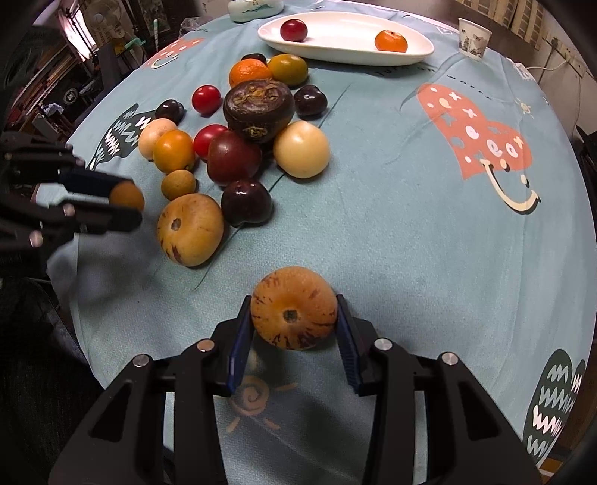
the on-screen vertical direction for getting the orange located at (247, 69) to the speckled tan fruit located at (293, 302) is down
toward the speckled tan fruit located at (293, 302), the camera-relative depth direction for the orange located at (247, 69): closer
